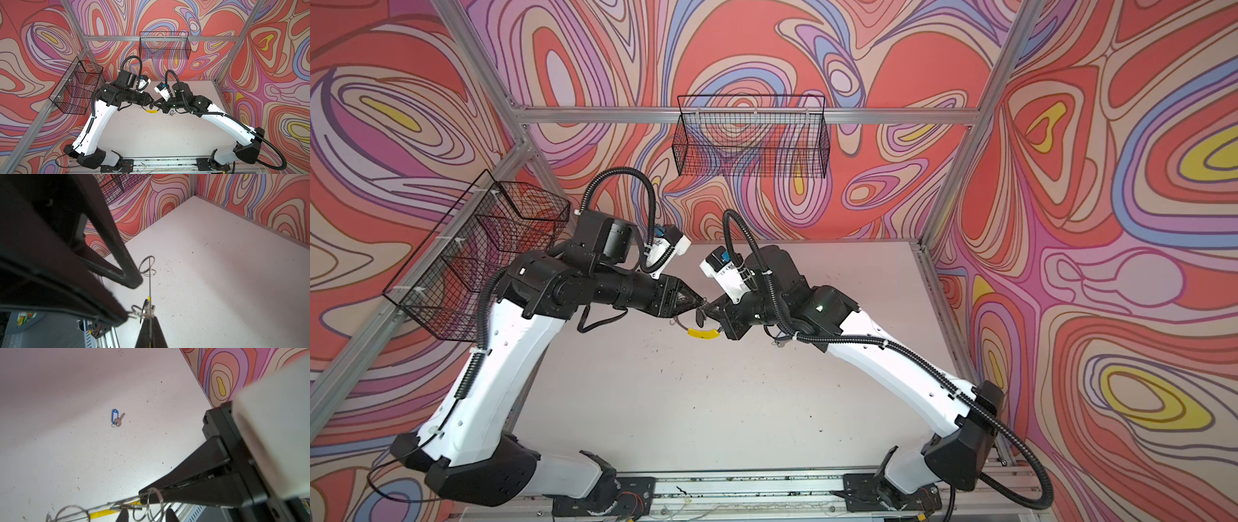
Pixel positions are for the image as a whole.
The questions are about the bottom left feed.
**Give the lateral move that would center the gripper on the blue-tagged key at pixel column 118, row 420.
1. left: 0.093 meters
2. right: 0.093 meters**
1

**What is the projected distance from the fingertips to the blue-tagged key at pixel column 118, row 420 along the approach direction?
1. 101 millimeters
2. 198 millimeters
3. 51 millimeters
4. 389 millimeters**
4

